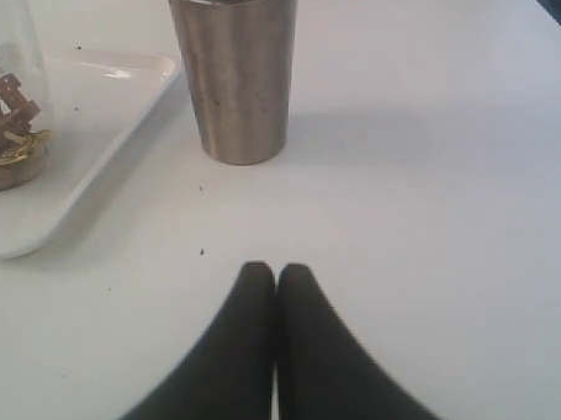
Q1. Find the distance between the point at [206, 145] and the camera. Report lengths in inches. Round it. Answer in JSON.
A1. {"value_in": 16}

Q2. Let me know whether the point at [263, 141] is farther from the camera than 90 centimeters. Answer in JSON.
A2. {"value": false}

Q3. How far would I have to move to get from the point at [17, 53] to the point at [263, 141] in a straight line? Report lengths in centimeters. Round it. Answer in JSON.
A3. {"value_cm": 16}

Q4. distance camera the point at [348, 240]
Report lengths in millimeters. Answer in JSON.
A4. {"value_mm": 356}

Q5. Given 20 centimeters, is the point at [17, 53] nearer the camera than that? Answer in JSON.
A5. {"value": false}

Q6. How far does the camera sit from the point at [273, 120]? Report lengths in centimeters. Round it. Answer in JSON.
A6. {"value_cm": 39}

